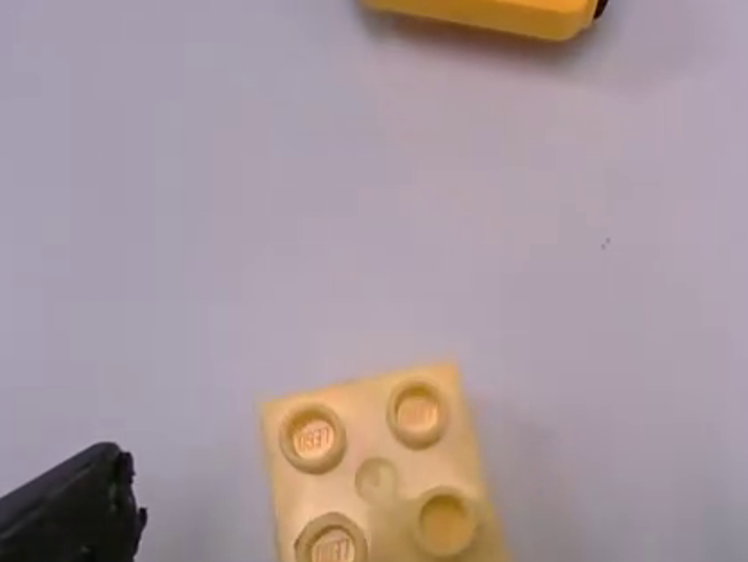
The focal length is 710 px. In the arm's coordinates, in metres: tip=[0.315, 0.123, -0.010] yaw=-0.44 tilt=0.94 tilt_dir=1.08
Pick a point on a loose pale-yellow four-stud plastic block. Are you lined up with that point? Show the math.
Loose pale-yellow four-stud plastic block: at (390, 523)
Where the gripper would land if lowered straight down: (447, 490)
Gap right in the image ≈ -0.008 m
Gap up in the image ≈ -0.004 m
Image right, in the arm's axes = (cos(yaw), sin(yaw)) = (cos(-0.44), sin(-0.44)) = (0.905, -0.426)
Image up, in the arm's axes = (-sin(yaw), cos(yaw)) = (0.426, 0.905)
Move = gap right * image right + gap up * image up = -0.008 * (0.905, -0.426) + (-0.004) * (0.426, 0.905) = (-0.009, 0.000) m
Goal = tip + move = (0.315, 0.123) + (-0.009, 0.000) = (0.306, 0.123) m
Distance to move = sqrt((-0.009)^2 + 0.000^2) = 0.009 m
Lined up (within 0.02 m)? 0.009 < 0.02, so yes
